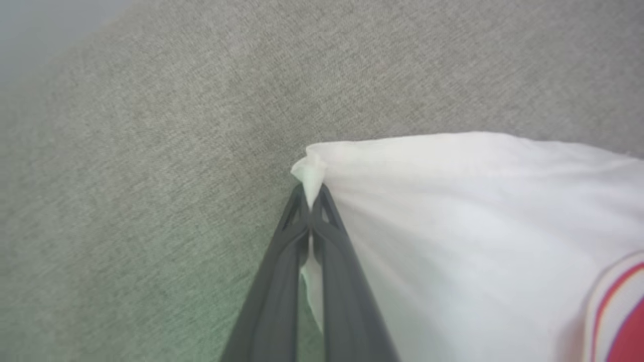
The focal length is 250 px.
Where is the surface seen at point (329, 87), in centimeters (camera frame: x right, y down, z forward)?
(0.3, -3.7, 10.8)

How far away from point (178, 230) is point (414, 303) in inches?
3.90

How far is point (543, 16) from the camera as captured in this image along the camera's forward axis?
110mm

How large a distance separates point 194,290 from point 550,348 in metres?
0.140

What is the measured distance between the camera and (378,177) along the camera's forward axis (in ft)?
0.326

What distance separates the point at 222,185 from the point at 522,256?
12.3 centimetres

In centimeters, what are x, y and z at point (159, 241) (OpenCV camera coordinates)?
(-6.8, 2.9, 10.2)

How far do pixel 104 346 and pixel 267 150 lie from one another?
10.8 centimetres

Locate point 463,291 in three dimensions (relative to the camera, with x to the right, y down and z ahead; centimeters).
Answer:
(5.3, 4.6, 9.2)

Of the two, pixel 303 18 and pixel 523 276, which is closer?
pixel 523 276

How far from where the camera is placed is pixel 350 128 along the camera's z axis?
105 mm

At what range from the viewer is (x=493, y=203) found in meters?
0.097

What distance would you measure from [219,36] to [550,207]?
6.34 inches

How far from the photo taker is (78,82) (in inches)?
4.57

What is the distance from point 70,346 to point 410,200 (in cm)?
15.7

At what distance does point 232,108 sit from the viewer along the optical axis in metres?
0.109

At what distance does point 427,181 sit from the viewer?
9.9 centimetres

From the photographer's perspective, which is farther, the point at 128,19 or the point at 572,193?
the point at 128,19

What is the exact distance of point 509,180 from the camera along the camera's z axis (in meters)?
0.098

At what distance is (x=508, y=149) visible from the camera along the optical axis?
102 mm
